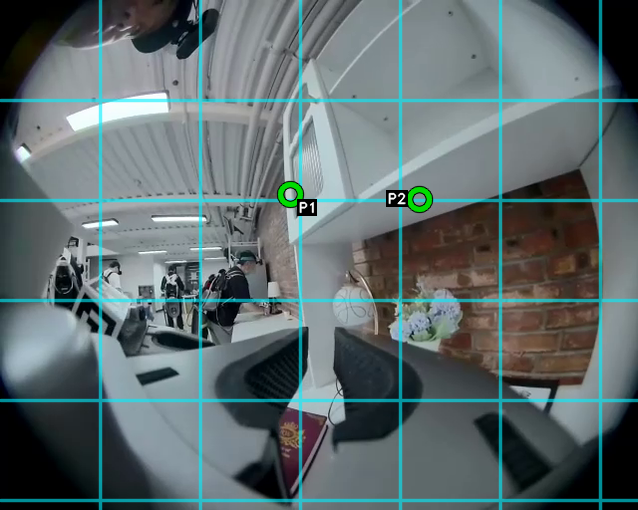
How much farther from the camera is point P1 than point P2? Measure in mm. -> Roughly 229 millimetres.
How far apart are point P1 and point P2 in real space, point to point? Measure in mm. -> Roughly 367 millimetres.
